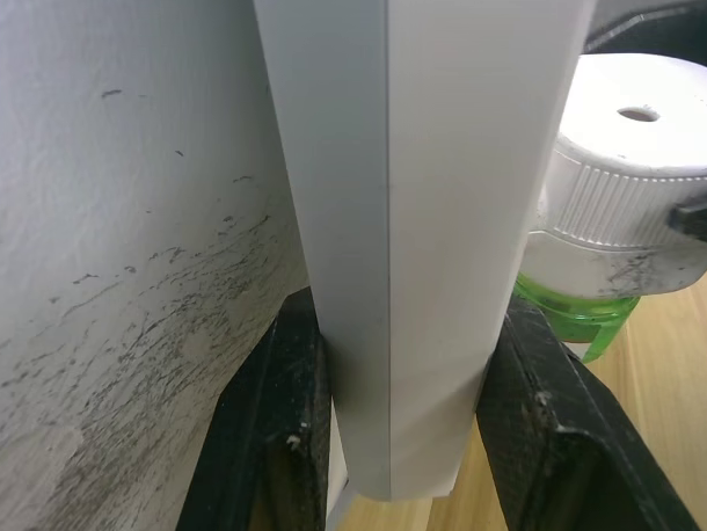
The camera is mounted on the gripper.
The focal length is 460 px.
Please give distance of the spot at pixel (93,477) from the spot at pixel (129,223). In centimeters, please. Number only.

5.3

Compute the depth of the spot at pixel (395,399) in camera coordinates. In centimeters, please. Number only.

7.5

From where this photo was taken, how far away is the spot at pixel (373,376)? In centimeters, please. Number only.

7.2

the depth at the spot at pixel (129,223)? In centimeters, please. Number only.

7.5

